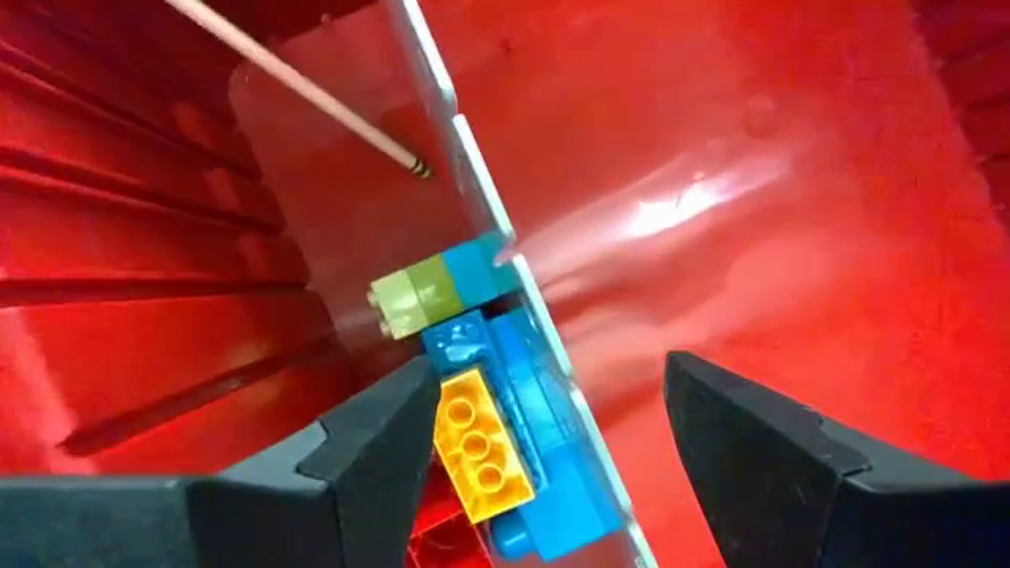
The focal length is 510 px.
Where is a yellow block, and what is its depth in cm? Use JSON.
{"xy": [475, 447], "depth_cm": 21.2}
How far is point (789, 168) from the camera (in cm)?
29.5
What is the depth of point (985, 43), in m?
0.271
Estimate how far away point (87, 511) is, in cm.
3.4
